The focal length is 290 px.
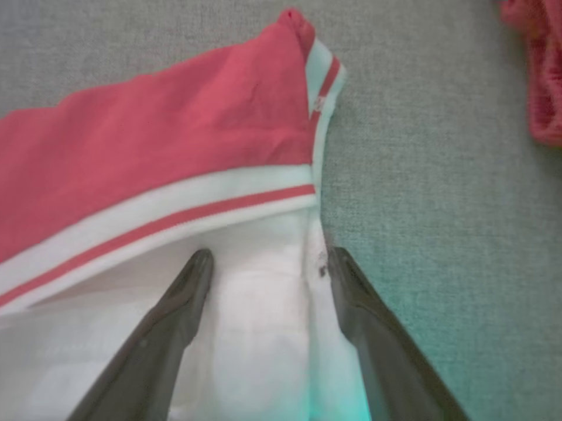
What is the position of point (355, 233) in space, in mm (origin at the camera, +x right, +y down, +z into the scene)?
(28, 8, 108)

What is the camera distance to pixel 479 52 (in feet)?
0.417

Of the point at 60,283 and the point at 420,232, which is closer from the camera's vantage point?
the point at 60,283

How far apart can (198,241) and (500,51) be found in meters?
0.146

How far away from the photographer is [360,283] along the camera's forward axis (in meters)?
0.084

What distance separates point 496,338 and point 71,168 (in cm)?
16.5

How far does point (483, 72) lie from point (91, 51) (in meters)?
0.167

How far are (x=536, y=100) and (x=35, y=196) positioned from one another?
19.2 cm

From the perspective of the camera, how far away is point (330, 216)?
0.359 feet

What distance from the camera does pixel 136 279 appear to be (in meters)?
0.097

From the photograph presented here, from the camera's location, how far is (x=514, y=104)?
0.397 ft

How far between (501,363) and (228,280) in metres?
0.101

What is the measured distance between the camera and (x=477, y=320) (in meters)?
0.102

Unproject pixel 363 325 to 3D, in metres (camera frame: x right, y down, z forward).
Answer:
(0.021, 0.030, 0.073)

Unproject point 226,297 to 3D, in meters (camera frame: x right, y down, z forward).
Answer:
(-0.019, 0.030, 0.097)

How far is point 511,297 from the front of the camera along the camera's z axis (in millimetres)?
104

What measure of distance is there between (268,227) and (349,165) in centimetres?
4.0

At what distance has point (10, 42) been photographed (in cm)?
12.7

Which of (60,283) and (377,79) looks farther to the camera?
(377,79)

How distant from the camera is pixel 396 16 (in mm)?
131

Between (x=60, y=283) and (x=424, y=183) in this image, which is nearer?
(x=60, y=283)
